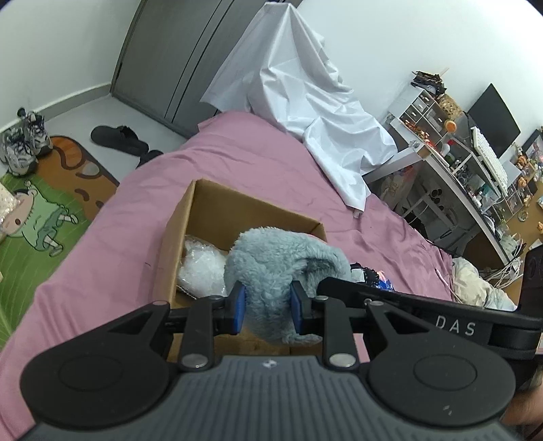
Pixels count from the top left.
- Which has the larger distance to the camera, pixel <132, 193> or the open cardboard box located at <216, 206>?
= pixel <132, 193>
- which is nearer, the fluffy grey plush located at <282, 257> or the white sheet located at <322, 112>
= fluffy grey plush
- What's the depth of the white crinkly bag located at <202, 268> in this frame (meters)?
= 0.243
